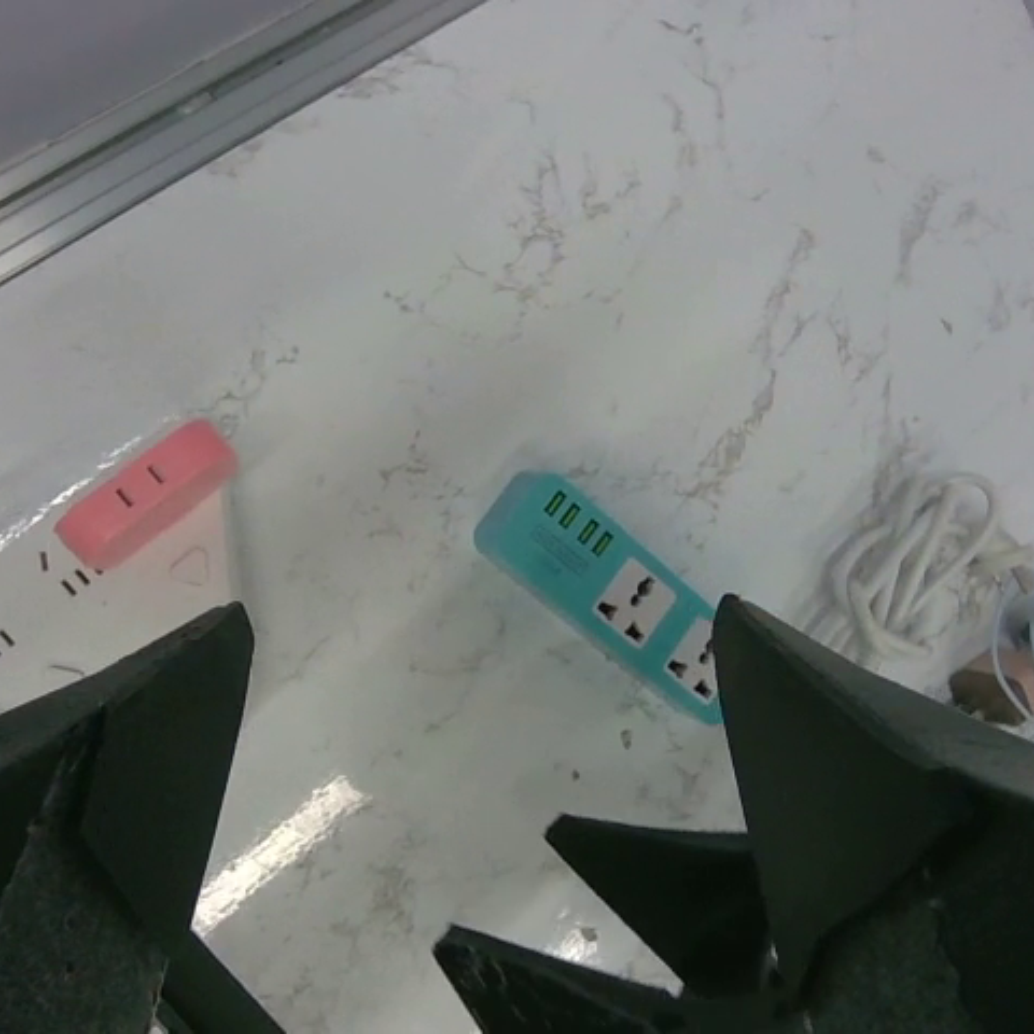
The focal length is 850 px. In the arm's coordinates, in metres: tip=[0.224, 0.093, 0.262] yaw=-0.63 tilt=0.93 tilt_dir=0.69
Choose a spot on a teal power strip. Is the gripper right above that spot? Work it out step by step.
Teal power strip: pixel (546, 533)
Where the gripper would land: (310, 568)
Offset right in the picture ≈ 0.105 m
Offset up in the picture ≈ 0.016 m
Picture right, in the arm's axes = (cos(yaw), sin(yaw)) = (cos(-0.63), sin(-0.63)) = (0.808, -0.589)
Picture up, in the arm's axes = (-sin(yaw), cos(yaw)) = (0.589, 0.808)
Move = offset right · picture right + offset up · picture up = 0.105 · (0.808, -0.589) + 0.016 · (0.589, 0.808) = (0.094, -0.049) m
Target = tip + move = (0.224, 0.093) + (0.094, -0.049) = (0.318, 0.044) m
Length of the move = √(0.094² + (-0.049)²) = 0.106 m
Lined up (within 0.02 m)? 0.106 ≥ 0.02, so no
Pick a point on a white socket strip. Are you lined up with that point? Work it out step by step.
White socket strip: pixel (33, 623)
Where the gripper would land: (310, 568)
Offset right in the picture ≈ -0.111 m
Offset up in the picture ≈ -0.019 m
Picture right, in the arm's axes = (cos(yaw), sin(yaw)) = (cos(-0.63), sin(-0.63)) = (0.808, -0.589)
Picture up, in the arm's axes = (-sin(yaw), cos(yaw)) = (0.589, 0.808)
Move = offset right · picture right + offset up · picture up = -0.111 · (0.808, -0.589) + (-0.019) · (0.589, 0.808) = (-0.101, 0.050) m
Target = tip + move = (0.224, 0.093) + (-0.101, 0.050) = (0.123, 0.143) m
Length of the move = √((-0.101)² + 0.050²) = 0.113 m
Lined up (within 0.02 m)? 0.113 ≥ 0.02, so no
